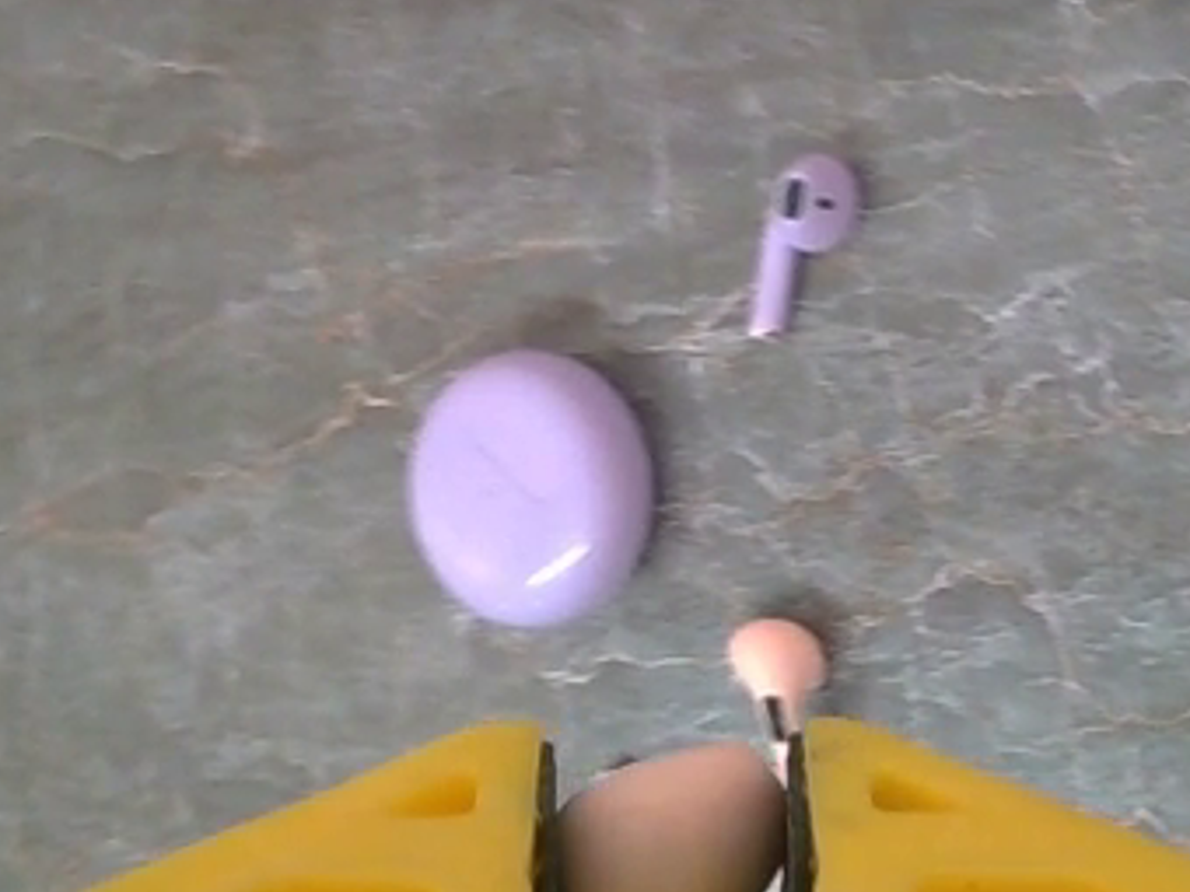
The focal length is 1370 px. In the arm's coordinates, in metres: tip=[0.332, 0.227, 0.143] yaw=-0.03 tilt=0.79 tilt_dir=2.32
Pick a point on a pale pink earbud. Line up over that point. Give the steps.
Pale pink earbud: pixel (666, 883)
Where the gripper would land: (684, 789)
Error right in the picture ~ 0.004 m
Error up in the picture ~ -0.003 m
Picture right, in the arm's axes = (cos(yaw), sin(yaw)) = (cos(-0.03), sin(-0.03)) = (1.000, -0.030)
Picture up, in the arm's axes = (-sin(yaw), cos(yaw)) = (0.030, 1.000)
Move = error right * picture right + error up * picture up = 0.004 * (1.000, -0.030) + (-0.003) * (0.030, 1.000) = (0.004, -0.003) m
New position = tip + move = (0.332, 0.227) + (0.004, -0.003) = (0.336, 0.224) m
Distance to move = sqrt(0.004**2 + (-0.003)**2) = 0.005 m
Lined up before moving (within 0.02 m)? 0.005 < 0.02, so yes
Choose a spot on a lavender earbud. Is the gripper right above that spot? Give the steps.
Lavender earbud: pixel (799, 236)
Where the gripper would land: (684, 789)
Error right in the picture ~ -0.057 m (measured parallel to the ground, though from here the point appears right of the landing spot)
Error up in the picture ~ 0.051 m
Picture right, in the arm's axes = (cos(yaw), sin(yaw)) = (cos(-0.03), sin(-0.03)) = (1.000, -0.030)
Picture up, in the arm's axes = (-sin(yaw), cos(yaw)) = (0.030, 1.000)
Move = error right * picture right + error up * picture up = -0.057 * (1.000, -0.030) + 0.051 * (0.030, 1.000) = (-0.055, 0.053) m
New position = tip + move = (0.332, 0.227) + (-0.055, 0.053) = (0.277, 0.280) m
Distance to move = sqrt((-0.055)**2 + 0.053**2) = 0.076 m
Lined up (within 0.02 m)? 0.076 >= 0.02, so no
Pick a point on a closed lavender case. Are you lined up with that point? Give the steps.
Closed lavender case: pixel (533, 484)
Where the gripper would land: (684, 789)
Error right in the picture ~ -0.104 m
Error up in the picture ~ 0.010 m
Picture right, in the arm's axes = (cos(yaw), sin(yaw)) = (cos(-0.03), sin(-0.03)) = (1.000, -0.030)
Picture up, in the arm's axes = (-sin(yaw), cos(yaw)) = (0.030, 1.000)
Move = error right * picture right + error up * picture up = -0.104 * (1.000, -0.030) + 0.010 * (0.030, 1.000) = (-0.104, 0.013) m
New position = tip + move = (0.332, 0.227) + (-0.104, 0.013) = (0.228, 0.240) m
Distance to move = sqrt((-0.104)**2 + 0.013**2) = 0.105 m
Lined up (within 0.02 m)? 0.105 >= 0.02, so no
